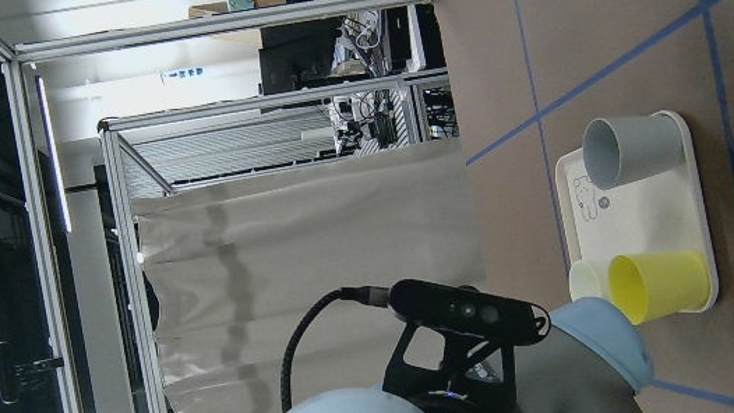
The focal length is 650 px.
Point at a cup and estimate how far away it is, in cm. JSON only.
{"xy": [625, 148], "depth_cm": 65.1}
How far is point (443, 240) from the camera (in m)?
1.971
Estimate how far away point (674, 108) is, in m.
0.687
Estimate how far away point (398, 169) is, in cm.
196.0
